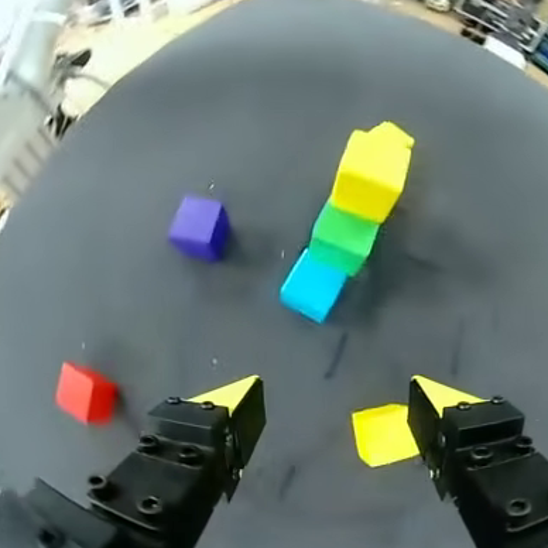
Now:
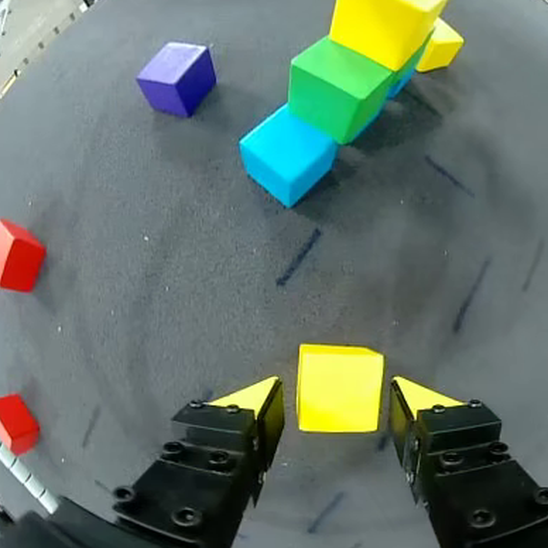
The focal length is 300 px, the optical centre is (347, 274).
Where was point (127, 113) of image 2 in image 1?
[159, 259]
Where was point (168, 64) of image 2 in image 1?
[194, 222]
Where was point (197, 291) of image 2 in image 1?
[270, 395]
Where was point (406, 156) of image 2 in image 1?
[391, 258]
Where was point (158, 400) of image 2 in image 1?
[257, 478]
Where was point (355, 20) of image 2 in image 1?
[350, 193]
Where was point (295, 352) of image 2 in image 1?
[349, 419]
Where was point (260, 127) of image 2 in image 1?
[292, 275]
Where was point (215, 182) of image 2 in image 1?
[259, 313]
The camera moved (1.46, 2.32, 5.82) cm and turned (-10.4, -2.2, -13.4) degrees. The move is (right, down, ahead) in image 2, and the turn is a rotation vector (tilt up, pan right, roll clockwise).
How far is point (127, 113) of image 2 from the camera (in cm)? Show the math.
In image 1: (159, 259)
Lens distortion: too large to triangulate
Estimated depth ≈ 12.5 cm
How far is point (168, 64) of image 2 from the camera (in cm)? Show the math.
In image 1: (194, 222)
Lens distortion: too large to triangulate
Estimated depth ≈ 10.3 cm
